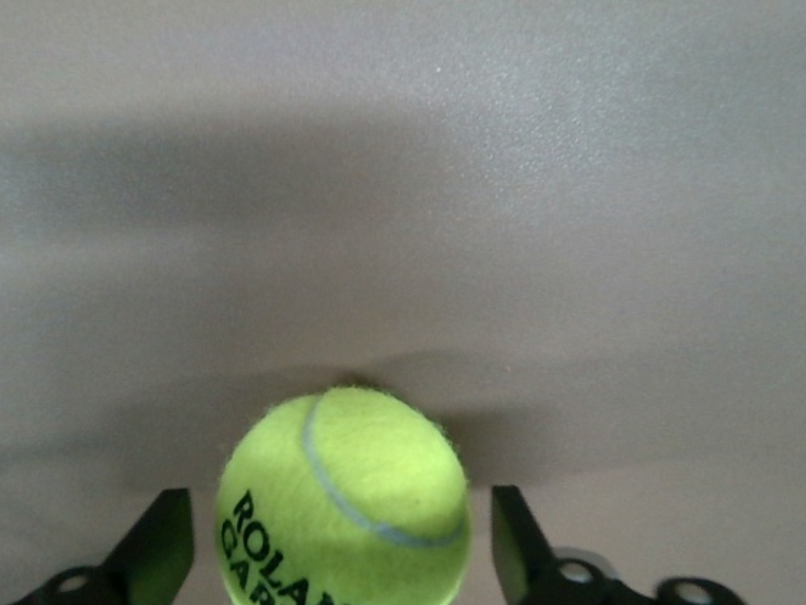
### Along the viewing direction, how far away is the yellow-green tennis ball in cm?
12.2 centimetres

### How far should you strafe to line up with the yellow-green tennis ball in cm?
0.3 centimetres to the right

